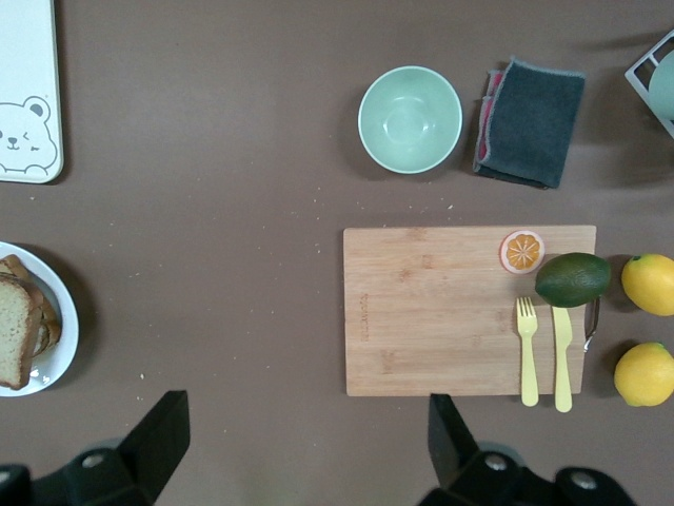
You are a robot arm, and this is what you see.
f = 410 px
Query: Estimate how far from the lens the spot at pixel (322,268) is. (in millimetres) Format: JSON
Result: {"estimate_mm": 560}
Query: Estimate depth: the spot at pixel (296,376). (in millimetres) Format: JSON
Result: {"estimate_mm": 589}
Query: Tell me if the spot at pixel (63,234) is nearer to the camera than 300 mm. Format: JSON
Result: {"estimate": false}
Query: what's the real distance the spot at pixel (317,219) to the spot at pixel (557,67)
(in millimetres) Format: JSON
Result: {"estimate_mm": 358}
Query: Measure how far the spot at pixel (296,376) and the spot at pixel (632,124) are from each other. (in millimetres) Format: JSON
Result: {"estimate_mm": 558}
